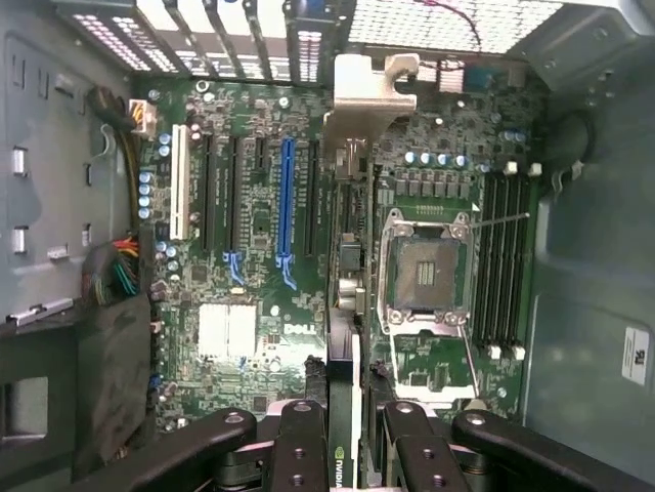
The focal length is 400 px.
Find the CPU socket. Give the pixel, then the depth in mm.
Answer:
[424,272], 329 mm

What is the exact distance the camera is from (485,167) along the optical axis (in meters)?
0.32

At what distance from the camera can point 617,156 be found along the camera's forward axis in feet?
0.81

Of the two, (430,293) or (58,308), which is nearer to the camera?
(58,308)

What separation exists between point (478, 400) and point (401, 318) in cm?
9.7

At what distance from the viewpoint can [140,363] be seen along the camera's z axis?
284mm

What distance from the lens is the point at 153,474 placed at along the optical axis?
7.6 cm

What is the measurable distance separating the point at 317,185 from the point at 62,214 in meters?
0.17

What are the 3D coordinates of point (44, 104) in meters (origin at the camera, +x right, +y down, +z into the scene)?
(-0.150, -0.078, 0.211)

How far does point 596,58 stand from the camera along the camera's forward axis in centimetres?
22.7

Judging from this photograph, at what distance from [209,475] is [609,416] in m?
0.25

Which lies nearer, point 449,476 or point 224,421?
point 449,476

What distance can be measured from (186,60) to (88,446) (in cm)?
24.8

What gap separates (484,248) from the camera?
329 mm

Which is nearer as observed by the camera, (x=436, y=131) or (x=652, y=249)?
(x=652, y=249)

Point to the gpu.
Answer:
[346,306]

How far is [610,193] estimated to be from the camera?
252 millimetres

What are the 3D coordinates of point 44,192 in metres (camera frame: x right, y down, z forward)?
(-0.152, -0.032, 0.215)

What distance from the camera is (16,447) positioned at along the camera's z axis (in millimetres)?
189
